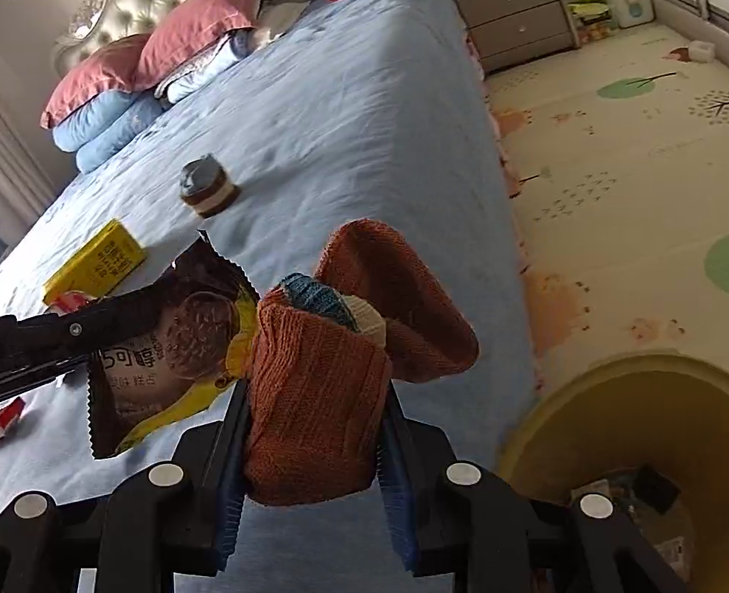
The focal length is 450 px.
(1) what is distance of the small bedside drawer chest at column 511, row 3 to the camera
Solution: 1.351 m
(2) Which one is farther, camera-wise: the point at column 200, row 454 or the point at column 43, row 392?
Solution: the point at column 43, row 392
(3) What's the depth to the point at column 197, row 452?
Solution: 0.084 m
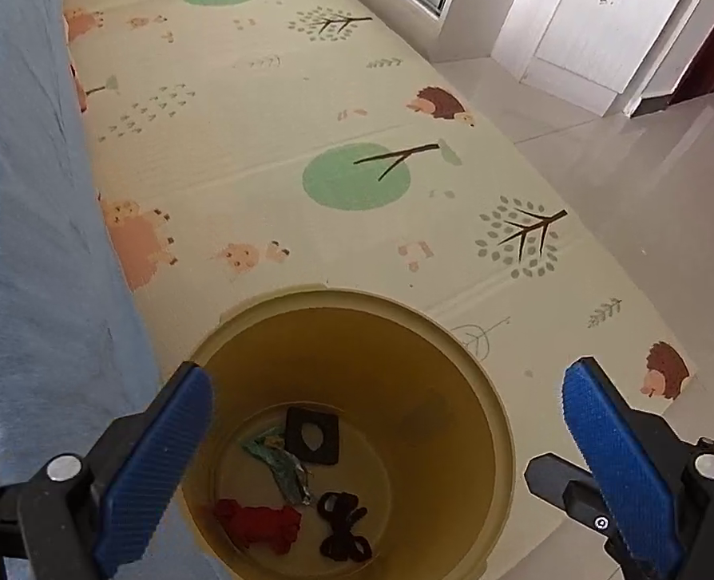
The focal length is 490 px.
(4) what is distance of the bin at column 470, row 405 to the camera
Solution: 0.435 m
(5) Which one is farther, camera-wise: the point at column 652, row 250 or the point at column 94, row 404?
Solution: the point at column 652, row 250
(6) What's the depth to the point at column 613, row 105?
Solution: 1.261 m
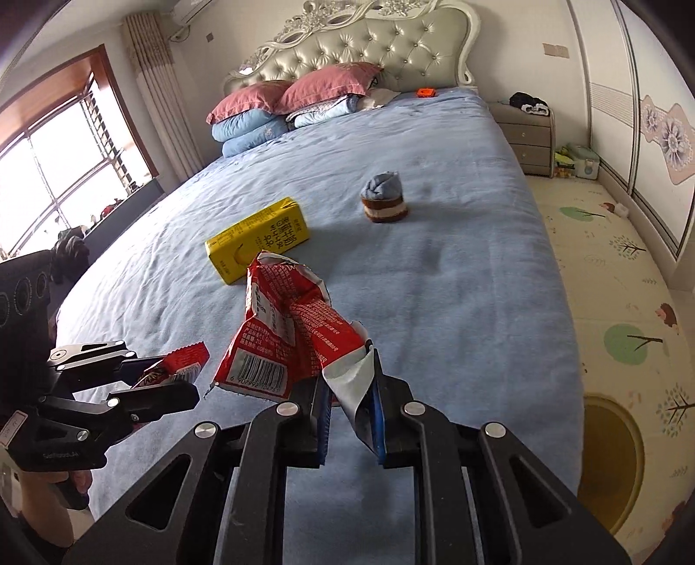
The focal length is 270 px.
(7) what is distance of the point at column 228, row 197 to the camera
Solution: 0.649 m
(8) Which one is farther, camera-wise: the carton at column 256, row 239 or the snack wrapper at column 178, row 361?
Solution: the carton
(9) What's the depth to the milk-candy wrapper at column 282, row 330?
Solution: 0.125 m
